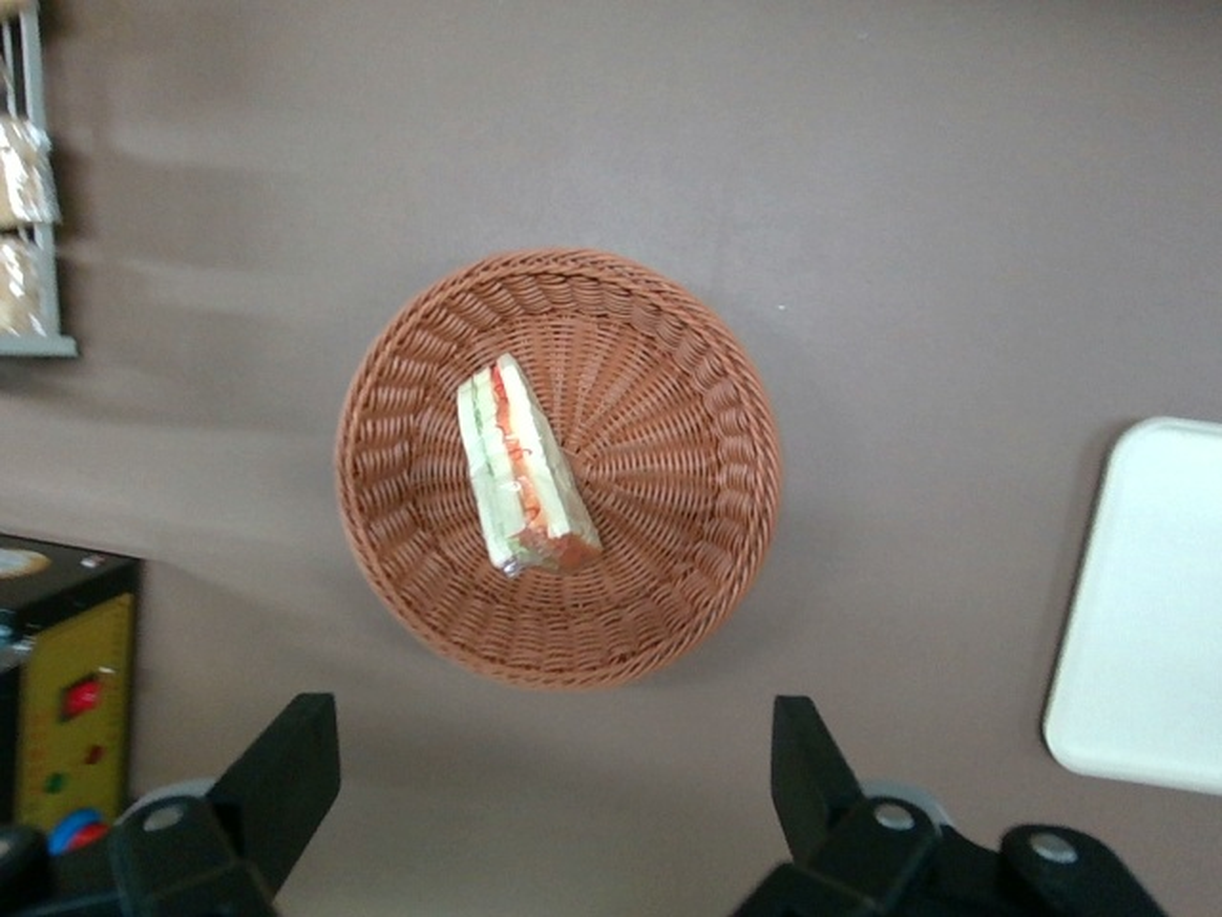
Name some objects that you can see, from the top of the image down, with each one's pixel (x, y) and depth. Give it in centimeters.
- brown wicker basket: [665, 425], 52.0 cm
- wrapped sandwich: [531, 509], 43.2 cm
- black yellow control box: [67, 614], 49.0 cm
- white plastic tray: [1137, 696], 54.5 cm

